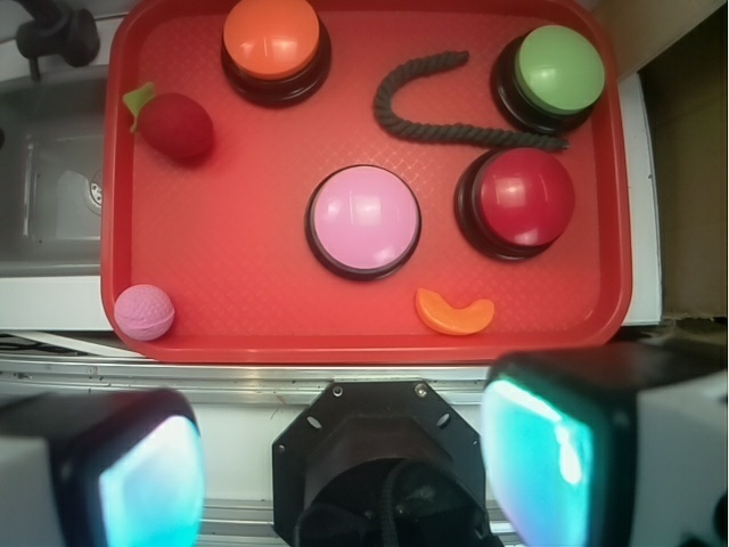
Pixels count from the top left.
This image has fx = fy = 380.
The camera depth at the spot at pixel (x=502, y=258) is 11.5 inches.
A string stretched from the spot at pixel (x=502, y=258) to the spot at pixel (x=361, y=178) would measure 5.0 inches.
The distance separating the spot at pixel (x=65, y=116) and the spot at pixel (x=411, y=86) is roughly 11.8 inches.
